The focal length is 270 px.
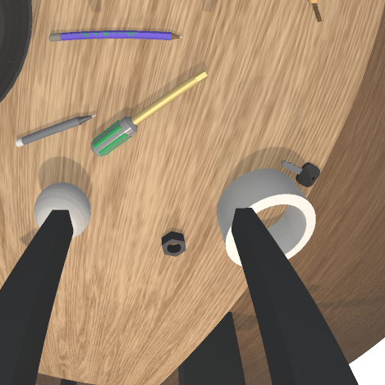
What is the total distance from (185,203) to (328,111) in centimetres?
17.9

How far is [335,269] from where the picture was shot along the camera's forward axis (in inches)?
67.58

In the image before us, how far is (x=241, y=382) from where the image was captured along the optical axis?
1346 mm

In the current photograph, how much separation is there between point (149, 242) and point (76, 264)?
10.7 centimetres

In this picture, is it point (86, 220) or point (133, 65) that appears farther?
point (86, 220)

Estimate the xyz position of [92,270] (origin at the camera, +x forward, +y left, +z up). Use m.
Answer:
(0.325, 0.130, -0.105)

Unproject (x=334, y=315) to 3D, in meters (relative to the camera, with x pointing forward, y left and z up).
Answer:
(2.180, -1.426, -1.173)

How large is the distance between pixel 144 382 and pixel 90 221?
0.607 metres

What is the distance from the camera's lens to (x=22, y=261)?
7.1cm

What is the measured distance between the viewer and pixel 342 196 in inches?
52.72

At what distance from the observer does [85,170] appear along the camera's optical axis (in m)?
0.246

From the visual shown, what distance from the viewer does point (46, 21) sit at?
0.165 m

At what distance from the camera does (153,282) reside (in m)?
0.349

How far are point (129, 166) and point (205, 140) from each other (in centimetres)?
7.6

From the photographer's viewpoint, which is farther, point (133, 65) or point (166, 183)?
point (166, 183)

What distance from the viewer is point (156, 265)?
1.087 feet

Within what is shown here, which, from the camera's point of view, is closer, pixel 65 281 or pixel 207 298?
pixel 65 281
